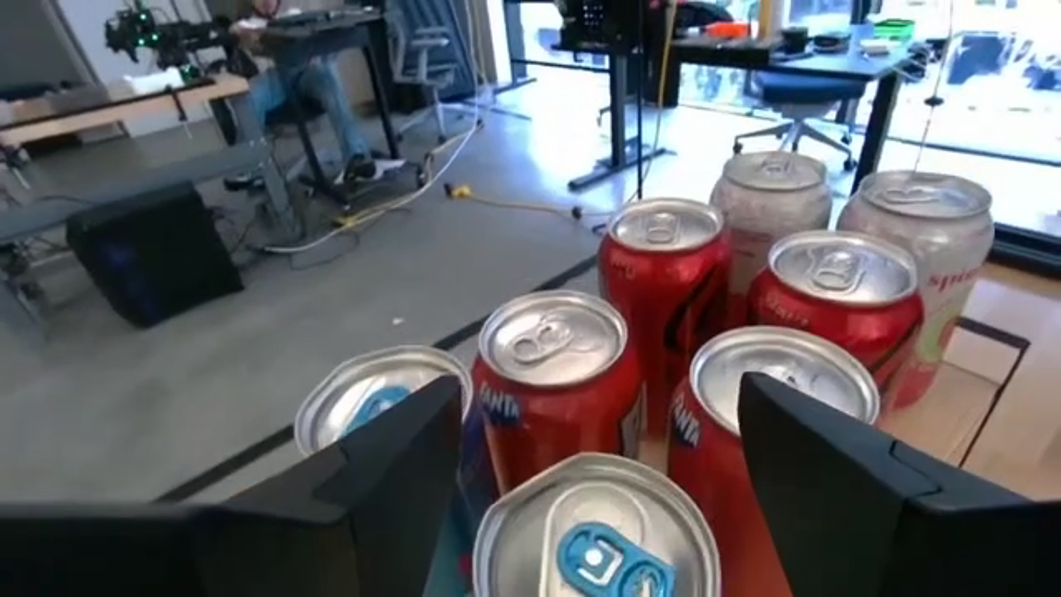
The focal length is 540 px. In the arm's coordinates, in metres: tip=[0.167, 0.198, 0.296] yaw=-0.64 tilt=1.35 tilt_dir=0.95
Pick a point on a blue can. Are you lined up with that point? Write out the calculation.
Blue can: at (377, 378)
Spot straight below the gripper: (593, 519)
Offset right in the picture ≈ -0.067 m
Offset up in the picture ≈ 0.055 m
Picture right, in the arm's axes = (cos(yaw), sin(yaw)) = (cos(-0.64), sin(-0.64)) = (0.802, -0.597)
Picture up, in the arm's axes = (-sin(yaw), cos(yaw)) = (0.597, 0.802)
Move = offset right × picture right + offset up × picture up = -0.067 × (0.802, -0.597) + 0.055 × (0.597, 0.802) = (-0.021, 0.084) m
Goal = tip + move = (0.167, 0.198) + (-0.021, 0.084) = (0.146, 0.282) m
Distance to move = √((-0.021)² + 0.084²) = 0.087 m
Lined up (within 0.02 m)? 0.087 ≥ 0.02, so no
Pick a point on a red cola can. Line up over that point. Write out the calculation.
Red cola can: at (554, 370)
Spot straight below the gripper: (593, 519)
Offset right in the picture ≈ -0.008 m
Offset up in the picture ≈ 0.060 m
Picture right, in the arm's axes = (cos(yaw), sin(yaw)) = (cos(-0.64), sin(-0.64)) = (0.802, -0.597)
Picture up, in the arm's axes = (-sin(yaw), cos(yaw)) = (0.597, 0.802)
Move = offset right × picture right + offset up × picture up = -0.008 × (0.802, -0.597) + 0.060 × (0.597, 0.802) = (0.029, 0.053) m
Goal = tip + move = (0.167, 0.198) + (0.029, 0.053) = (0.196, 0.251) m
Distance to move = √(0.029² + 0.053²) = 0.060 m
Lined up before moving (within 0.02 m)? 0.060 ≥ 0.02, so no
